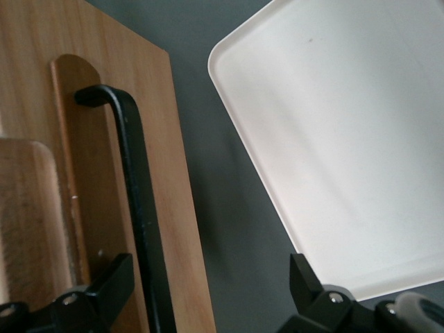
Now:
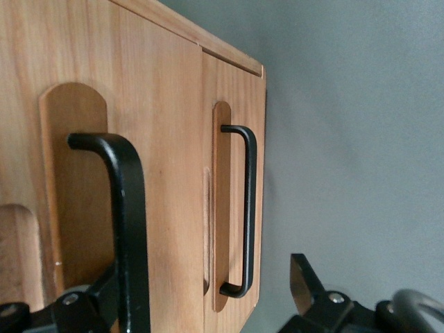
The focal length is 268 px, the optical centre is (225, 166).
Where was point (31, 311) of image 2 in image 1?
on the gripper
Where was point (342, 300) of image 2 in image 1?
on the gripper
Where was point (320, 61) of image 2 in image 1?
hidden
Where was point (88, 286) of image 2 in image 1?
on the gripper
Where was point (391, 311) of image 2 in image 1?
on the gripper
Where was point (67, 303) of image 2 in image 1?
on the gripper
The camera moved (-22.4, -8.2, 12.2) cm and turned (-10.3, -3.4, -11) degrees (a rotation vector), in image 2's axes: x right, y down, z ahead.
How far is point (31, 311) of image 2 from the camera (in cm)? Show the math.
In image 1: it moves with the camera, so can't triangulate
Depth by eye ≈ 11.1 cm
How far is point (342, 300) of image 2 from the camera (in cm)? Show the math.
In image 1: it moves with the camera, so can't triangulate
Depth by eye ≈ 9.3 cm
